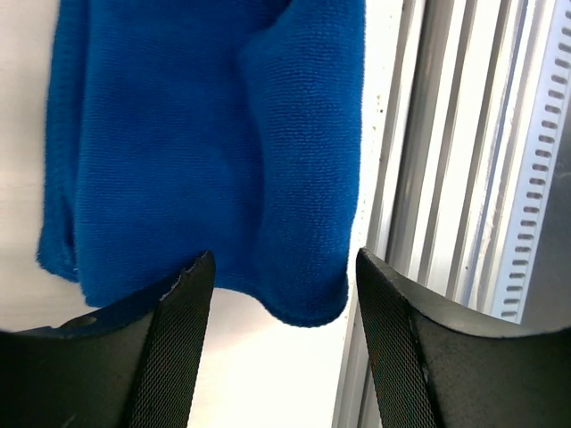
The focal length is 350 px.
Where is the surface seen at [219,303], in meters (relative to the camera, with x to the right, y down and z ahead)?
(-0.034, 0.050, 0.194)

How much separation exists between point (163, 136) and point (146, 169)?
0.02 metres

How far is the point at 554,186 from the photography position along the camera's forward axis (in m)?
0.28

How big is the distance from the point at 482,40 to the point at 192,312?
25.1 centimetres

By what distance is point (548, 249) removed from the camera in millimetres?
285

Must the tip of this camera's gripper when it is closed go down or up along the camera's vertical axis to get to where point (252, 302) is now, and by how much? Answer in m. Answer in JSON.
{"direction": "down", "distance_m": 0.033}

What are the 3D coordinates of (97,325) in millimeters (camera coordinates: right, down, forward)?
(-39, 24, 75)

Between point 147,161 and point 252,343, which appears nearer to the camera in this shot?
point 147,161

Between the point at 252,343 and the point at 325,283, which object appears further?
the point at 252,343

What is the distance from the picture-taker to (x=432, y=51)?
22.3 centimetres

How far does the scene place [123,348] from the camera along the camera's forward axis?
6.9 cm

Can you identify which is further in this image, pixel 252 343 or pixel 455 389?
pixel 252 343

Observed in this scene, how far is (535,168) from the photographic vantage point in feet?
0.87

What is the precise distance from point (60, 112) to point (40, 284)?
0.260 feet

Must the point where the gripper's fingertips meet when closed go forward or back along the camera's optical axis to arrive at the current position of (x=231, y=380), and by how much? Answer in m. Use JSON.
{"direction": "forward", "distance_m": 0.056}

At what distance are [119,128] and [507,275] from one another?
0.29 m

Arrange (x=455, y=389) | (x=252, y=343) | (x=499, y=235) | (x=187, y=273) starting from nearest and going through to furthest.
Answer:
(x=455, y=389), (x=187, y=273), (x=252, y=343), (x=499, y=235)

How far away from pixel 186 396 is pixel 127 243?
6.5 centimetres

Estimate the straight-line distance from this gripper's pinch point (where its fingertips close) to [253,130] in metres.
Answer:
0.06

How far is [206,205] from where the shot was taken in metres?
0.15

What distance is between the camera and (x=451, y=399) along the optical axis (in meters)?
0.07

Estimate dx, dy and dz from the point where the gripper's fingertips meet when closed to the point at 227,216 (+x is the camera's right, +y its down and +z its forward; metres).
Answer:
(-0.022, -0.017, 0.008)

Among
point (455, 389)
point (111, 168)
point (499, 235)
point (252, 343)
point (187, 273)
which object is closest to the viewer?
point (455, 389)

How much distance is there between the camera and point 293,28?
120mm

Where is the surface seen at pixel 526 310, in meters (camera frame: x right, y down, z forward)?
(0.209, 0.082, 0.288)

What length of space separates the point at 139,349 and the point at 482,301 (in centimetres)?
27.1

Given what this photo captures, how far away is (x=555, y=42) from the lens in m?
0.25
